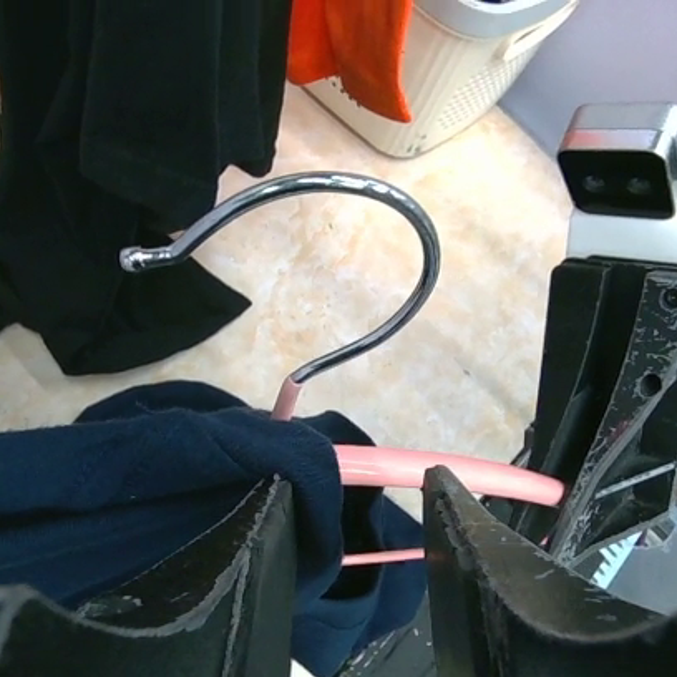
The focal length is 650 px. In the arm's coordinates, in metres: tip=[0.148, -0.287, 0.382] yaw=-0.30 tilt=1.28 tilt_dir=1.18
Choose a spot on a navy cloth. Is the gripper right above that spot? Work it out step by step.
Navy cloth: pixel (65, 510)
Where the gripper would land: (227, 611)
Offset right in the image ~ -0.066 m
Offset up in the image ~ -0.007 m, after correcting for the viewing angle (in raw pixels, the point is above the landing spot)
Image right, in the arm's axes = (cos(yaw), sin(yaw)) = (cos(-0.30), sin(-0.30)) = (0.955, -0.296)
Image up, in the arm's axes = (-sin(yaw), cos(yaw)) = (0.296, 0.955)
Move = offset right * image right + offset up * image up = -0.066 * (0.955, -0.296) + (-0.007) * (0.296, 0.955) = (-0.065, 0.013) m
Goal = tip + move = (0.148, -0.287) + (-0.065, 0.013) = (0.083, -0.274) m
Length of the move = sqrt((-0.065)**2 + 0.013**2) = 0.066 m
Lined up (within 0.02 m)? 0.066 >= 0.02, so no
